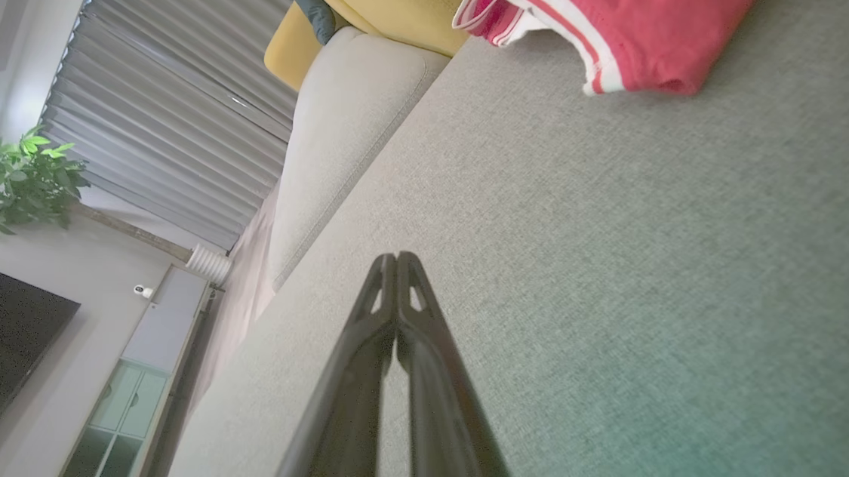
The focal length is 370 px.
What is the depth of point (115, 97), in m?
3.40
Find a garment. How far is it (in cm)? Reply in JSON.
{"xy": [635, 1], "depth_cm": 15.2}
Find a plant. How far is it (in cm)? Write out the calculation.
Position in the image: (30, 178)
Edges: (17, 144), (50, 224)
Apparent size = sqrt((50 - 17)^2 + (224 - 144)^2) = 87 px
Real size: about 64.7 cm
Distance = focal length * real size / apparent size = 370 * 64.7 / 87 = 275.2 cm
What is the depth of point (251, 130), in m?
3.77
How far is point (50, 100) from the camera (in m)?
3.29
